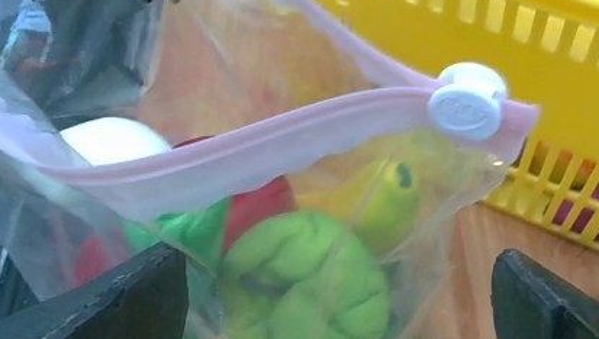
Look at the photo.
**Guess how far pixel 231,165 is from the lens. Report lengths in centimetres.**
The depth is 16.7 cm.

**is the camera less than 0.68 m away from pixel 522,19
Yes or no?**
Yes

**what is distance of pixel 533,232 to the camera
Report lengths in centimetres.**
Roughly 46.3 cm from the viewpoint.

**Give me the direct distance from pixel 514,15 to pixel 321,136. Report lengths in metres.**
Estimated: 0.198 m.

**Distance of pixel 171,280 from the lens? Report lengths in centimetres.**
Somewhere near 13.9 cm.

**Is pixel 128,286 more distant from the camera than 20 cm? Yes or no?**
No

